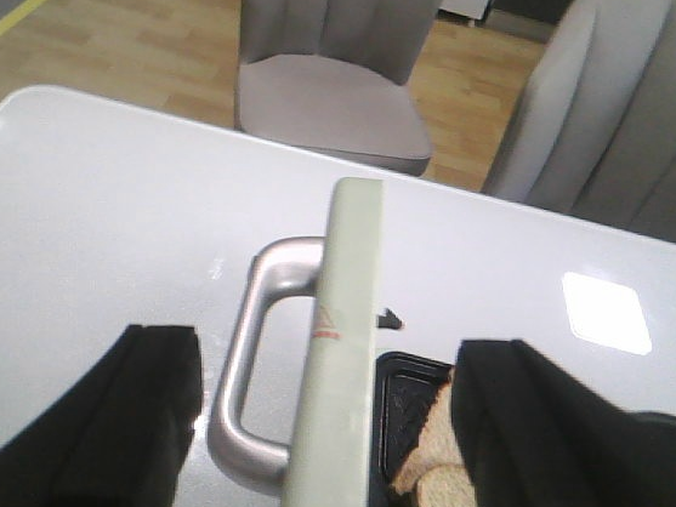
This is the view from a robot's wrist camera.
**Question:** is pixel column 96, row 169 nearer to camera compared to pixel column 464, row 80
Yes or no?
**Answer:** Yes.

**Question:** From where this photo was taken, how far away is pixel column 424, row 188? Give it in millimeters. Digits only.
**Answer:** 789

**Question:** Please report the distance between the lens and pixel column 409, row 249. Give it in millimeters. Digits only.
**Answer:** 701

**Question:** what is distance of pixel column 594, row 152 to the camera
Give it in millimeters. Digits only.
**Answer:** 1240

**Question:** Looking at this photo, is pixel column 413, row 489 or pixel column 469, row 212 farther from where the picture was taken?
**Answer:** pixel column 469, row 212

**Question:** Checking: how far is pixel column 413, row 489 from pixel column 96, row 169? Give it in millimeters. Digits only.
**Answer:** 484

